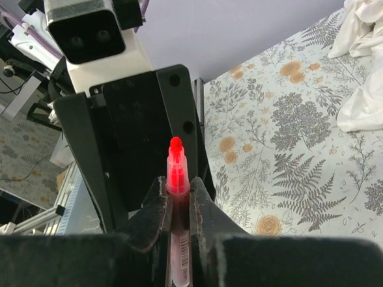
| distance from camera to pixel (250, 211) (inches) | 18.8 |
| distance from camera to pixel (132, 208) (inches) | 7.7 |
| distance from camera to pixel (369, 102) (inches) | 17.4 |
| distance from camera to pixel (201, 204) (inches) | 3.9 |
